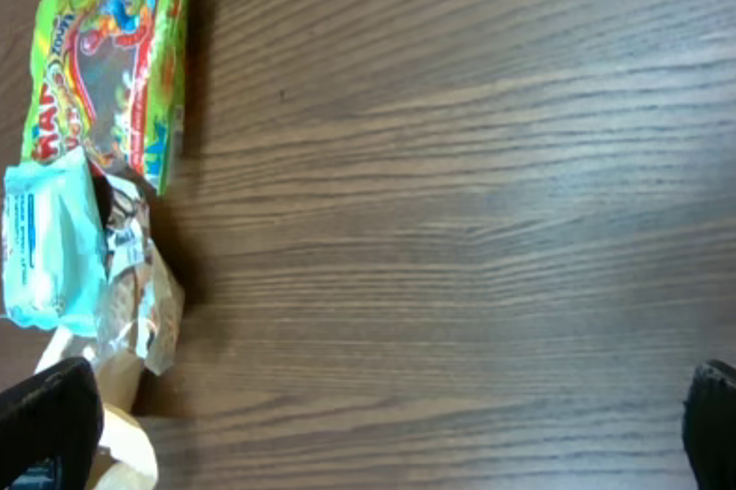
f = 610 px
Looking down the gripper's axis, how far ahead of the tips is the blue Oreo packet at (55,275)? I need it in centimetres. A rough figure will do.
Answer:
26
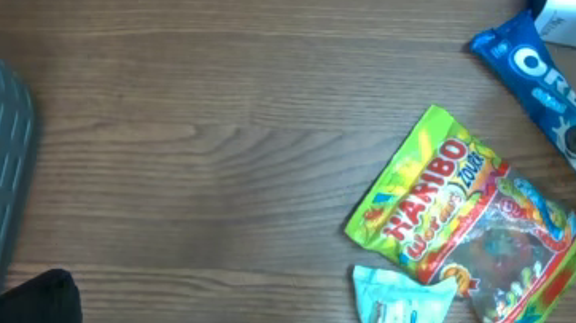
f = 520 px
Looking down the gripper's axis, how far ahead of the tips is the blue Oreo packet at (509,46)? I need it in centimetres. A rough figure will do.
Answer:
37
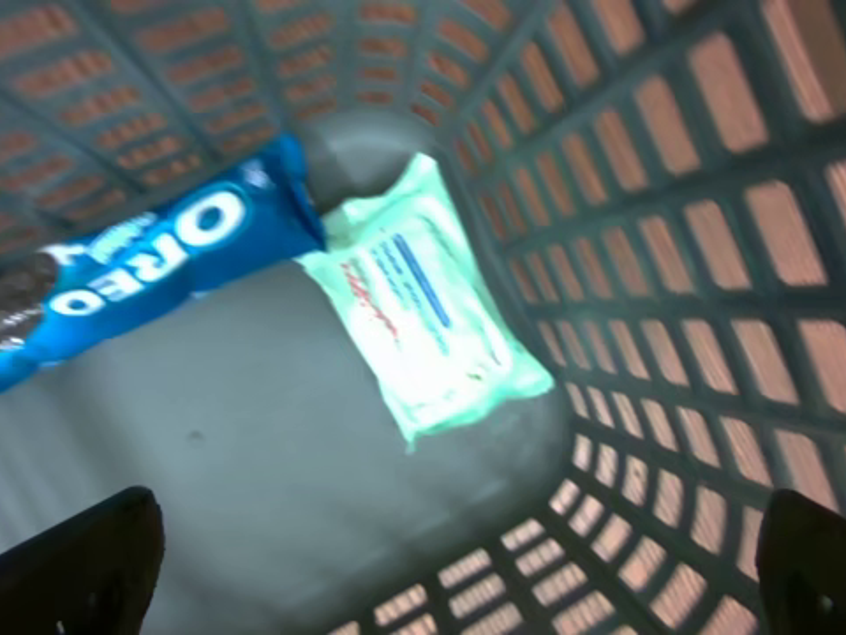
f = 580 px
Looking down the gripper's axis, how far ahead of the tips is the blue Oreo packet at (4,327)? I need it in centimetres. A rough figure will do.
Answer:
14
